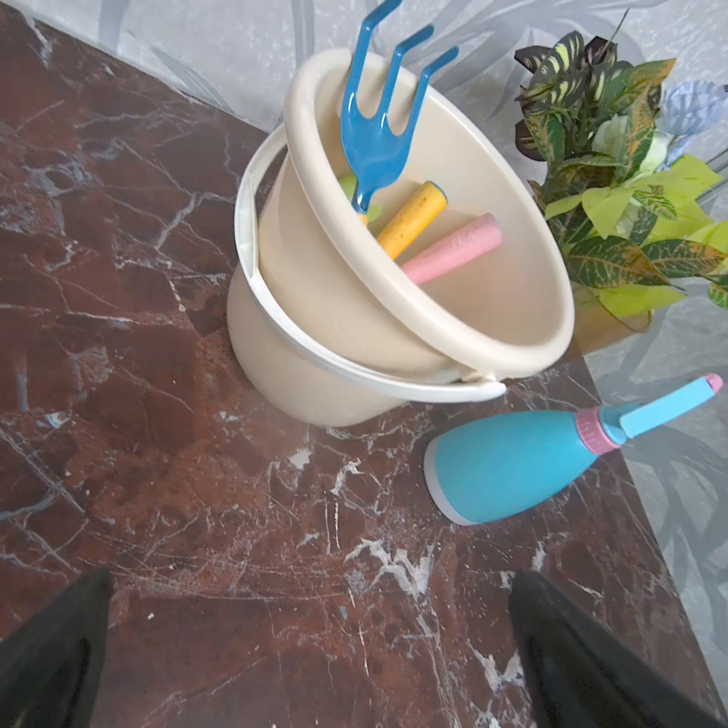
The pink handle at column 451, row 248: offset from the fingertips, in the hand frame? A rough figure will do. 11 cm right, then 2 cm up, then 25 cm forward
How far should you strafe to line up with the yellow handle at column 409, row 217? A rough figure will do. 8 cm right
How far in front of the tool tip does the blue fork at column 375, row 146 sit along the gripper's pointing direction, ignoring sideways offset? A rough figure will do. 25 cm
sideways + vertical offset from gripper axis to the blue fork at column 375, row 146
A rough figure will do. 5 cm right, then 8 cm up
Up-down offset from the TCP line to the yellow handle at column 409, row 217, per the wrist camera? A rough figure will do. 4 cm up
